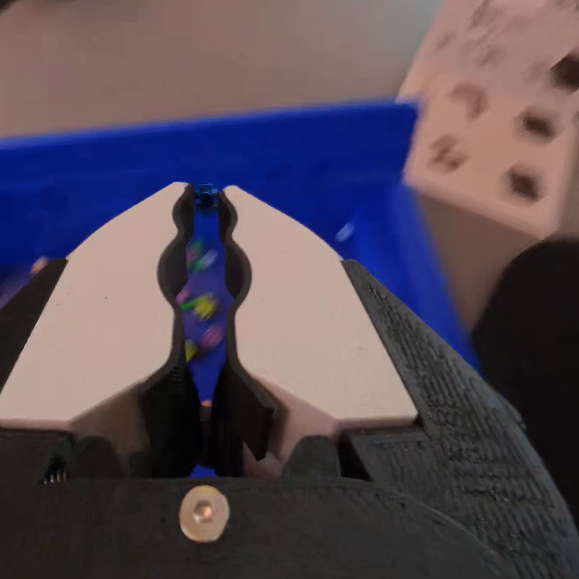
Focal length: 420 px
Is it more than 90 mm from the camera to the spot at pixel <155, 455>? yes
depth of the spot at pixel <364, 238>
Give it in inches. Estimated at 11 in.
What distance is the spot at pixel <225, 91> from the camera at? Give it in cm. I'd estimate 30 cm.
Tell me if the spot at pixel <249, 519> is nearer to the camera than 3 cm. no
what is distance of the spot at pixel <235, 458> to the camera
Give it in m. About 0.22 m from the camera.
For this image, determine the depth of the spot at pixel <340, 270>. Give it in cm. Looks like 10 cm.
